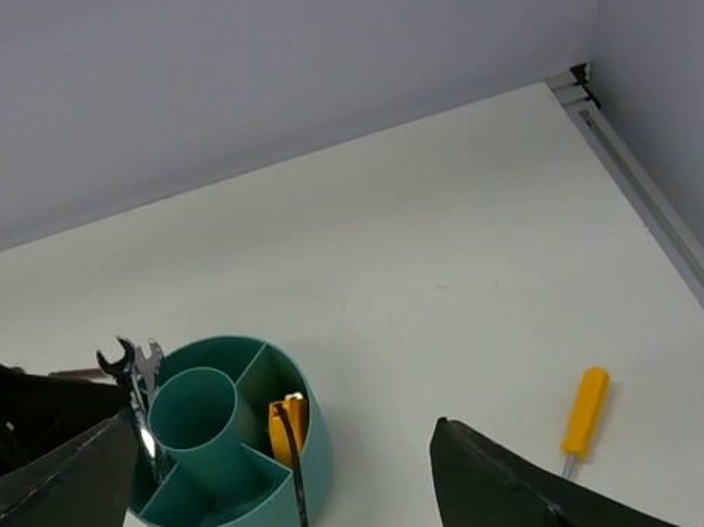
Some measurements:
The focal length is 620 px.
### How far does the hand have to reach forward to get level with the small orange screwdriver? I need it in cm. A rough figure will do. Tell me briefly.
Something like 17 centimeters.

### How far should you strafe to line up with the small orange screwdriver? I need it in cm. A rough figure will do. Answer in a sentence.
It's 21 centimeters to the right.

